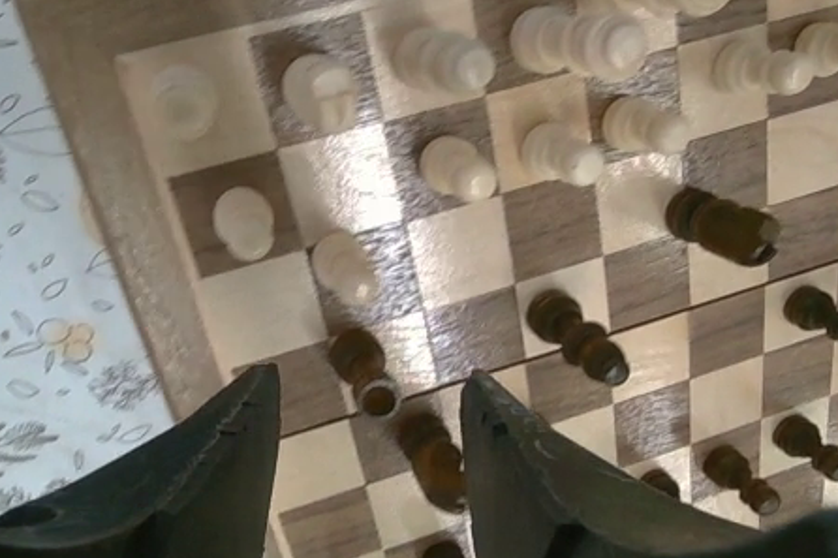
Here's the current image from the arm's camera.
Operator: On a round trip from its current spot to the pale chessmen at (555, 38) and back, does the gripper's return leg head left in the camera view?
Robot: Yes
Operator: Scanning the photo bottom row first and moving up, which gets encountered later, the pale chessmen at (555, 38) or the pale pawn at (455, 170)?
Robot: The pale chessmen
